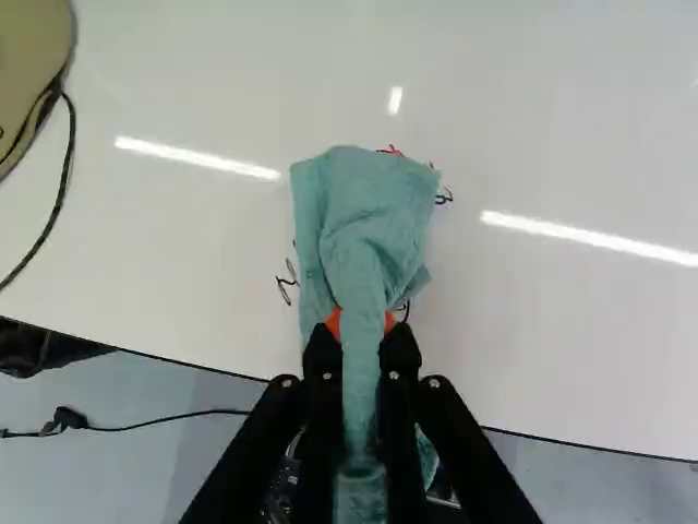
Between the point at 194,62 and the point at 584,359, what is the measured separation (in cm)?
43.4

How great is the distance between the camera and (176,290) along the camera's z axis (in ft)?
0.71

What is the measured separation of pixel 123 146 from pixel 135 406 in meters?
1.06

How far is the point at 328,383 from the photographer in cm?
11.6

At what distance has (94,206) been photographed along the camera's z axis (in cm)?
22.9

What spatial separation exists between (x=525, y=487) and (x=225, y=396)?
1.05 metres

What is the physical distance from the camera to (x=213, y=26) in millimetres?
255

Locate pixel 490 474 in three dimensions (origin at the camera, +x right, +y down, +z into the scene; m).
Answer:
(0.044, 0.068, 0.086)

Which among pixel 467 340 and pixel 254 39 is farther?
pixel 254 39

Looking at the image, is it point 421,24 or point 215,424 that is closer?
point 421,24

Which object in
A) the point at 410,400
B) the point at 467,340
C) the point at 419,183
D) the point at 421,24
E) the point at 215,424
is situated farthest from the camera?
the point at 215,424

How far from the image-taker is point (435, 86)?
23.9 centimetres

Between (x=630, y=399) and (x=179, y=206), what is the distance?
39.9 centimetres

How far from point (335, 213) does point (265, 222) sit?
9.0 centimetres

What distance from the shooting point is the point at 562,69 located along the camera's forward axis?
0.24 m

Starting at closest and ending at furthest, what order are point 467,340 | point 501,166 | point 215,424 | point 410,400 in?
point 410,400, point 467,340, point 501,166, point 215,424

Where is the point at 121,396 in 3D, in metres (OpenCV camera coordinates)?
(-0.847, 0.447, 0.912)

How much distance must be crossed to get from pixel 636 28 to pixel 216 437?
4.233 feet

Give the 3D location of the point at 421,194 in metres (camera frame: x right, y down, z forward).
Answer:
(0.041, -0.050, 0.171)

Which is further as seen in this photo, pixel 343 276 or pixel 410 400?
pixel 343 276

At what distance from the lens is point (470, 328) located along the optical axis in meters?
0.20

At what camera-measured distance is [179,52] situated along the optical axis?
0.25 metres

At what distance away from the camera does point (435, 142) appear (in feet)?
0.76
